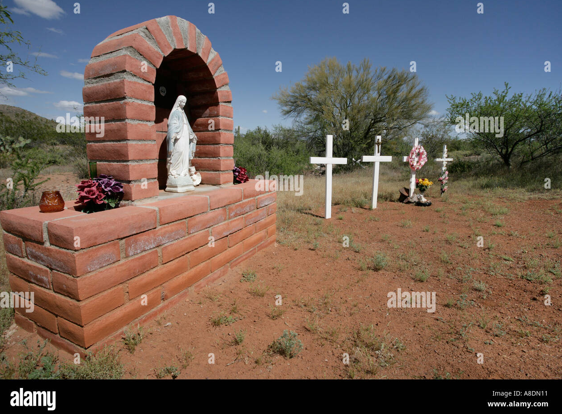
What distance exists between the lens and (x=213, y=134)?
3.89 metres

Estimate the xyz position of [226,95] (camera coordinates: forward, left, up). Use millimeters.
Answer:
(3846, 771, 1556)

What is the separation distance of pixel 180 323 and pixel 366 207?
664cm

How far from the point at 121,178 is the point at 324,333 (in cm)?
235

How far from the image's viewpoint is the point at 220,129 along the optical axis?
12.5ft

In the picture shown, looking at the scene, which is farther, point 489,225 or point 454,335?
point 489,225

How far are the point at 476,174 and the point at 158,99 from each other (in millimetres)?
14539

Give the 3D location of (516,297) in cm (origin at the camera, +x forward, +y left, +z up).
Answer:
(307, -260, -100)

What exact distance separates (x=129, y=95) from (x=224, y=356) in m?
2.36

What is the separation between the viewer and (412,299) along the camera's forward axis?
300 centimetres

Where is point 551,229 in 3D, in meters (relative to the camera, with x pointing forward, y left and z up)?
(5.47, -5.33, -0.45)

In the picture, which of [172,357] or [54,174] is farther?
[54,174]

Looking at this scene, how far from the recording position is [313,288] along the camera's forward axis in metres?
3.14

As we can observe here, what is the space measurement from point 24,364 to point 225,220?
6.66 ft

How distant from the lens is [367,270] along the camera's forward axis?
12.0 ft

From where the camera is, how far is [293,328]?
244 centimetres

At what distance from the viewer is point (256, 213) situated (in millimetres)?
3971

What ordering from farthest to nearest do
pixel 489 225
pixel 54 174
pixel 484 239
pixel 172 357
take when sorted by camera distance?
pixel 54 174
pixel 489 225
pixel 484 239
pixel 172 357

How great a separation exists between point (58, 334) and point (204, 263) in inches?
51.7

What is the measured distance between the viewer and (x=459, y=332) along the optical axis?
2.43 m

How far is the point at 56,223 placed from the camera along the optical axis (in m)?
1.86

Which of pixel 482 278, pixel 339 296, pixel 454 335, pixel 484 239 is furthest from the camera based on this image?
pixel 484 239

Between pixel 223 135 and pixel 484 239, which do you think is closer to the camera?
pixel 223 135
